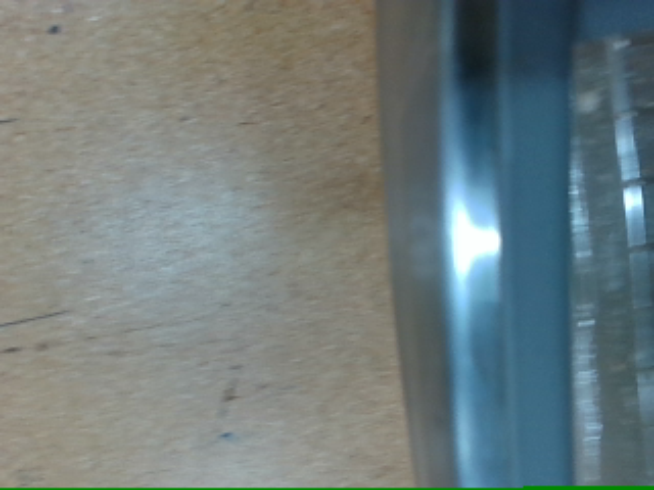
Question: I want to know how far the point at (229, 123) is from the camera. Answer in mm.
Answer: 273 millimeters

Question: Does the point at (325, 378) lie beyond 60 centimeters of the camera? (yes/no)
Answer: No

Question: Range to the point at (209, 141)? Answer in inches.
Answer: 10.7 inches

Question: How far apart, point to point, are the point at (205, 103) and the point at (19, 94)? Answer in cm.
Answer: 7.3 centimeters

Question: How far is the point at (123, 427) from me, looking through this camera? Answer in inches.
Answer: 11.6 inches

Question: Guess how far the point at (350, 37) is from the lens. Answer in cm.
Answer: 27.4 centimeters

